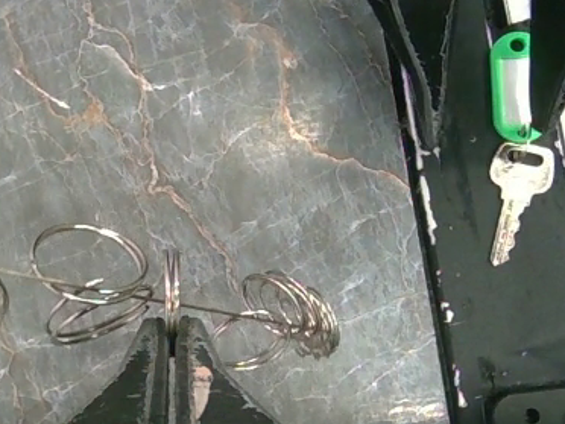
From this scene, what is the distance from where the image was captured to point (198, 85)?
0.988 ft

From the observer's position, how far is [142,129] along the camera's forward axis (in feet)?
0.975

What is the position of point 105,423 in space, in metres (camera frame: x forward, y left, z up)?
(0.086, 0.024, -0.029)

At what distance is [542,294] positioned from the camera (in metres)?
0.288

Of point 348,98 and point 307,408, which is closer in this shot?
point 307,408

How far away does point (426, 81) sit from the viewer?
10.21 inches

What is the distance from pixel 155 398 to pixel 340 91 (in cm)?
22.5

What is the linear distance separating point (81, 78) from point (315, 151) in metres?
0.113

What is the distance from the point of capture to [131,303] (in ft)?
0.932

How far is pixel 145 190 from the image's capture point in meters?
0.293

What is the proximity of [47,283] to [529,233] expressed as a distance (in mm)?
209

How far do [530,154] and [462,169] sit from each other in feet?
0.092

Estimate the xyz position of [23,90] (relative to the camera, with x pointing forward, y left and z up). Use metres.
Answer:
(0.299, 0.122, 0.058)

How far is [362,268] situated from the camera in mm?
290

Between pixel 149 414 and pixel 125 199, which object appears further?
pixel 125 199

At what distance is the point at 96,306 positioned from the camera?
28.2 centimetres

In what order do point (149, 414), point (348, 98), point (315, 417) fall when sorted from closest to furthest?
1. point (149, 414)
2. point (315, 417)
3. point (348, 98)

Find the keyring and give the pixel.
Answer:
(105, 292)
